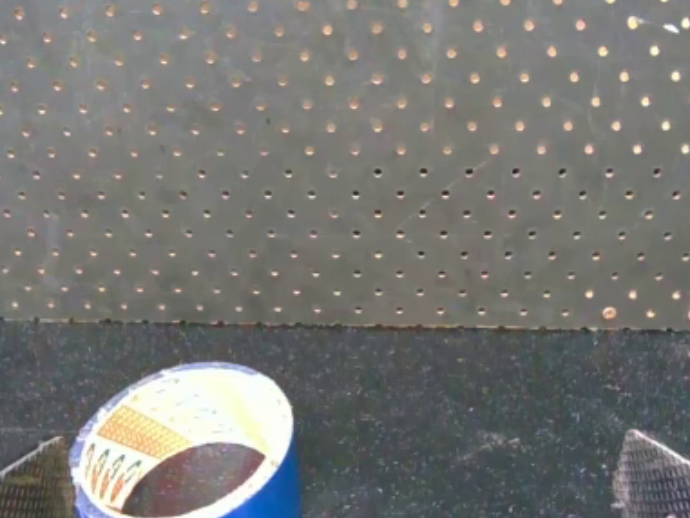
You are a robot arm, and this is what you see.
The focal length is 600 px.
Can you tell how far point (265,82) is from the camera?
Roughly 12.8 in from the viewpoint.

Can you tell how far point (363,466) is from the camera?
Roughly 11.4 in from the viewpoint.

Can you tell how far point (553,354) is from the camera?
Roughly 14.1 in from the viewpoint.

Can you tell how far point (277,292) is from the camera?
Roughly 15.0 in from the viewpoint.

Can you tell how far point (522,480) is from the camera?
Roughly 11.0 in from the viewpoint.

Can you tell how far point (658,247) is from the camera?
Roughly 13.7 in from the viewpoint.

